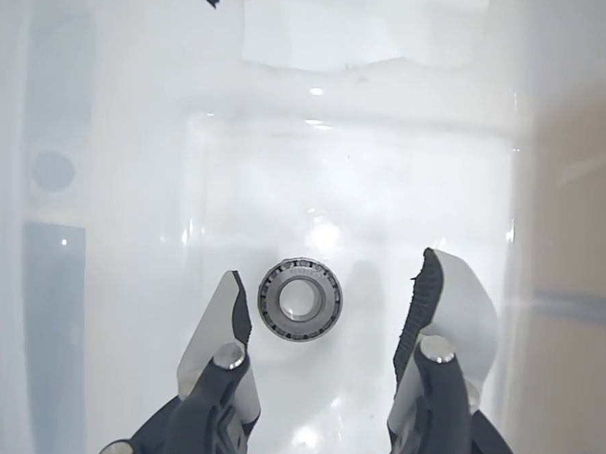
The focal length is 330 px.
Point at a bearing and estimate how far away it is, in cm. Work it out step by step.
Position in the image: (299, 301)
Edges: (276, 265), (322, 334)
Apparent span = sqrt((322 - 276)^2 + (334 - 265)^2) = 83 px
Real span: about 3.8 cm
Depth = focal length * real span / apparent span = 330 * 3.8 / 83 = 15.1 cm
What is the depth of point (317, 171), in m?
0.16
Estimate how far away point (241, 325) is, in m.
0.10
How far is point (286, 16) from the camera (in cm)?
15.3
